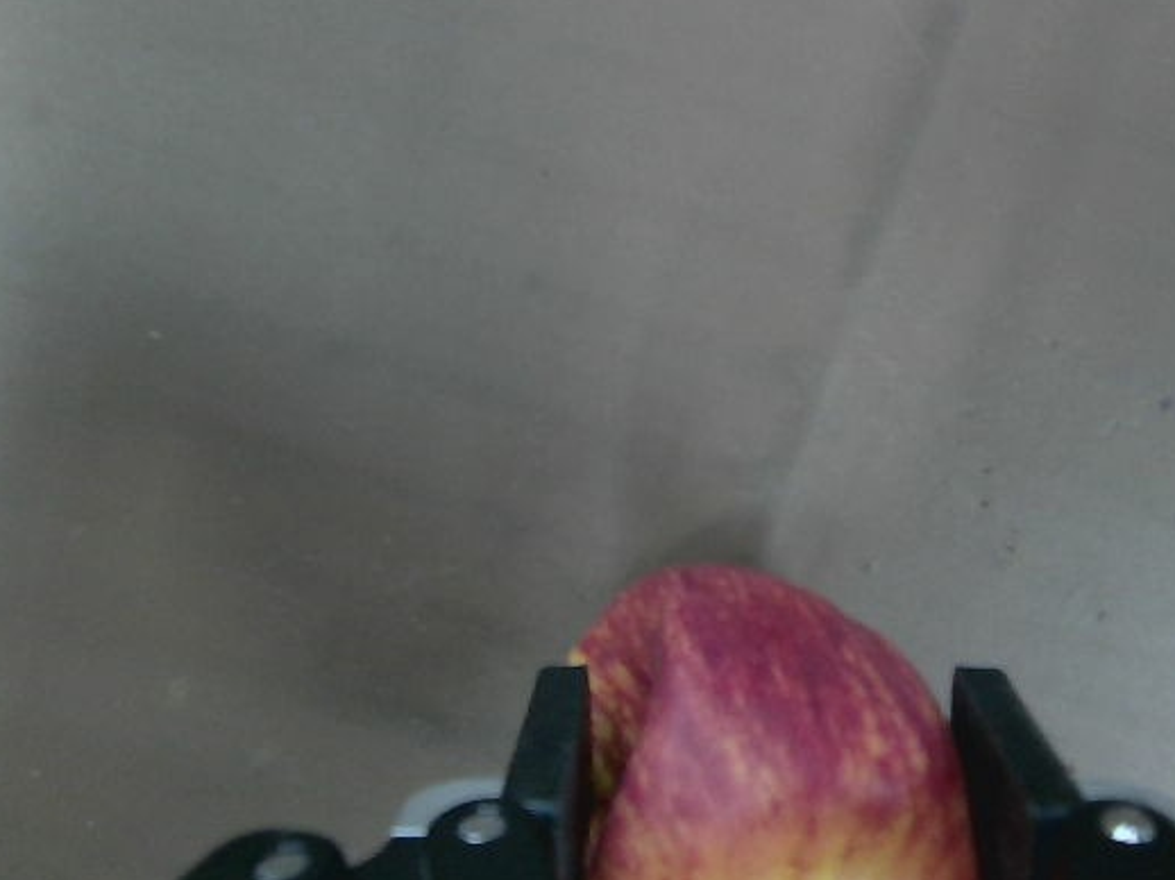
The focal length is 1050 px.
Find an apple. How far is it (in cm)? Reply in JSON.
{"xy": [781, 792], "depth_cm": 11.8}
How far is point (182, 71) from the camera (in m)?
0.159
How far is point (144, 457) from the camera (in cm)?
16.6
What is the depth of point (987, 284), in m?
0.174
